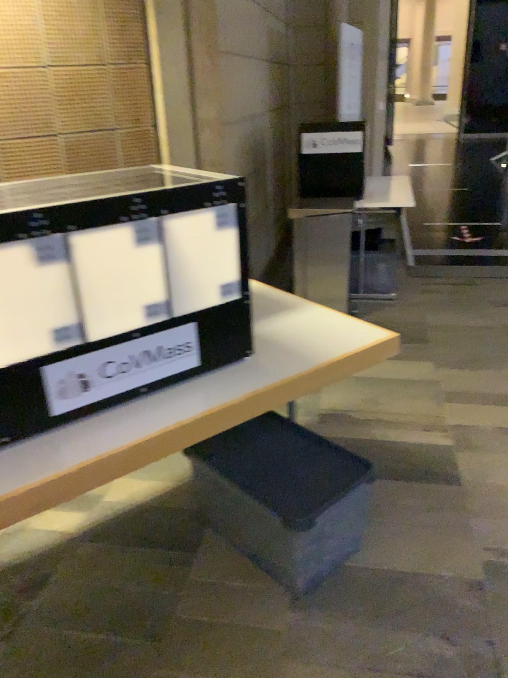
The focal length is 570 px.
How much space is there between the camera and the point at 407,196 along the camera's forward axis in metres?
4.93

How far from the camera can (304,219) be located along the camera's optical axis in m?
3.63

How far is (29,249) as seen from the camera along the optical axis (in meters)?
1.20

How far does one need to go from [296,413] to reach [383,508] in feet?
2.13

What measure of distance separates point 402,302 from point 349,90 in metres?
2.06

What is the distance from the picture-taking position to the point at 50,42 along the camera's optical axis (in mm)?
2164

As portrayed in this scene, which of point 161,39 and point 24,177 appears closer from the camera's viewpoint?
point 24,177

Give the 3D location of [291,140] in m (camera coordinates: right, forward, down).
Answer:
(0.33, 4.95, -1.67)

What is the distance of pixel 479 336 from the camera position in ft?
11.3

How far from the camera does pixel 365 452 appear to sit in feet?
8.07

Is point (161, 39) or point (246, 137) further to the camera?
point (246, 137)

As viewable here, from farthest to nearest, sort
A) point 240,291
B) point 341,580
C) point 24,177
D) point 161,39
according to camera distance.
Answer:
point 161,39
point 24,177
point 341,580
point 240,291

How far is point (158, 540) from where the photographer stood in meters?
2.02

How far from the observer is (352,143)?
153 inches

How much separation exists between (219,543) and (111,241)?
47.1 inches

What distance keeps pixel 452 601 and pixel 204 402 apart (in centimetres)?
102

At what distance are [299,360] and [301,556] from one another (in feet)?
2.04

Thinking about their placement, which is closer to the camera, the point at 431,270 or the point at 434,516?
the point at 434,516

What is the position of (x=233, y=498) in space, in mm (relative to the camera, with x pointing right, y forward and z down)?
(-68, 1919, 564)

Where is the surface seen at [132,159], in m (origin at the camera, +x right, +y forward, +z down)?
(-0.53, 2.50, -0.76)

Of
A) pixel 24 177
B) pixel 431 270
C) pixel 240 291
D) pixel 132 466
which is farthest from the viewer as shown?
pixel 431 270

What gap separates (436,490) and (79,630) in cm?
136

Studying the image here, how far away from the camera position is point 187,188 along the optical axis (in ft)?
4.58
